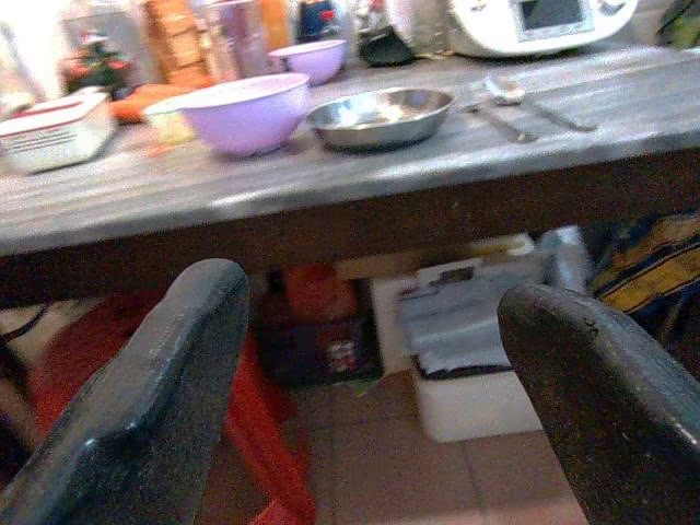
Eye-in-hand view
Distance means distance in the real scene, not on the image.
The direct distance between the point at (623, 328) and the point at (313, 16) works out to 941 mm.
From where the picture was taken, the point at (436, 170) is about 378 mm away.
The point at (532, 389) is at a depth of 94 mm.
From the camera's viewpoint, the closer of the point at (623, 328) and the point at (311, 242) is the point at (623, 328).
